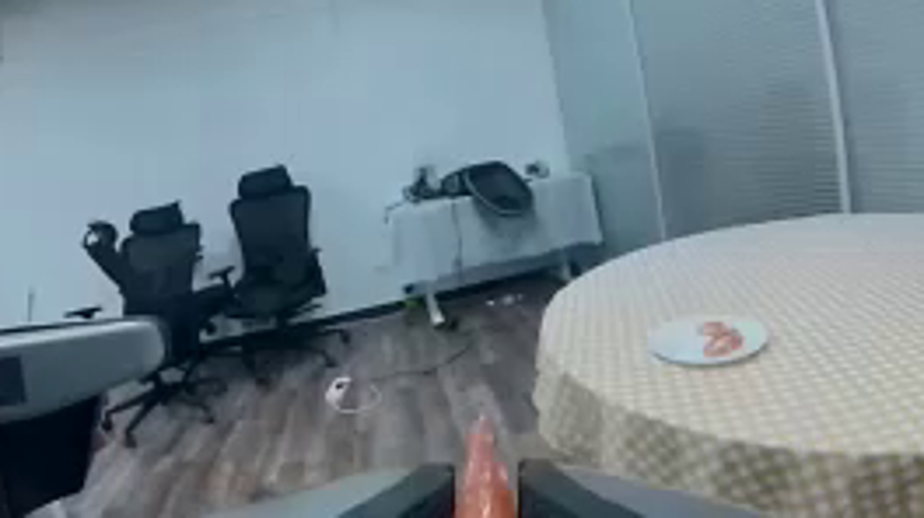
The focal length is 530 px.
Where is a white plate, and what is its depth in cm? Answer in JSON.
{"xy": [694, 337], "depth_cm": 67.4}
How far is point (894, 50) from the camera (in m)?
1.126
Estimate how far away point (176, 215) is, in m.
2.661
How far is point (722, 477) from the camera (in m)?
0.455
